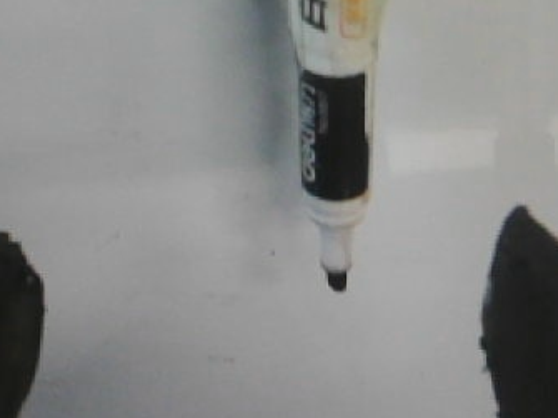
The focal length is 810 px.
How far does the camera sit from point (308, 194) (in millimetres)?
170

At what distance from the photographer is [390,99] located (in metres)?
0.187

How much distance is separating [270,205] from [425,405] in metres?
0.095

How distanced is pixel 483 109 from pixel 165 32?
7.6 centimetres

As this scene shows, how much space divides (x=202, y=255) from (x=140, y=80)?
5.4 centimetres

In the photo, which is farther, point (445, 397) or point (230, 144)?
point (445, 397)

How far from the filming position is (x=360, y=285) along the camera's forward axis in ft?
0.735

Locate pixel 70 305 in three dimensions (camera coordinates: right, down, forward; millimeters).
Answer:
(-55, 25, 218)

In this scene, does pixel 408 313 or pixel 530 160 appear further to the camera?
pixel 408 313

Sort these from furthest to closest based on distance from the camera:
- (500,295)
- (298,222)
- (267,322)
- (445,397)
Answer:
(445,397) → (267,322) → (298,222) → (500,295)

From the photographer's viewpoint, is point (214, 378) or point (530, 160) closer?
point (530, 160)

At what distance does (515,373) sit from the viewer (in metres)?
0.106

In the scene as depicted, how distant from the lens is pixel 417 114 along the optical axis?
0.624 ft

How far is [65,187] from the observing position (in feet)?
0.633

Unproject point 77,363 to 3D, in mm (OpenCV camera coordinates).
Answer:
(-56, 42, 233)

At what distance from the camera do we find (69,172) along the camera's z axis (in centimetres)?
19.0

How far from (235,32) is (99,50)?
0.096ft

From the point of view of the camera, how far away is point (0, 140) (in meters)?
0.183

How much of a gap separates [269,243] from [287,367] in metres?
0.048

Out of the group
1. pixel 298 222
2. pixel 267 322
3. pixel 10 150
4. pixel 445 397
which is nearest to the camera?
pixel 10 150

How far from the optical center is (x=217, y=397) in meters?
0.248

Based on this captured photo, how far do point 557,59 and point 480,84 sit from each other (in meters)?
0.018

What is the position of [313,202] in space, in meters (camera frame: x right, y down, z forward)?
(0.007, -0.001, 0.171)
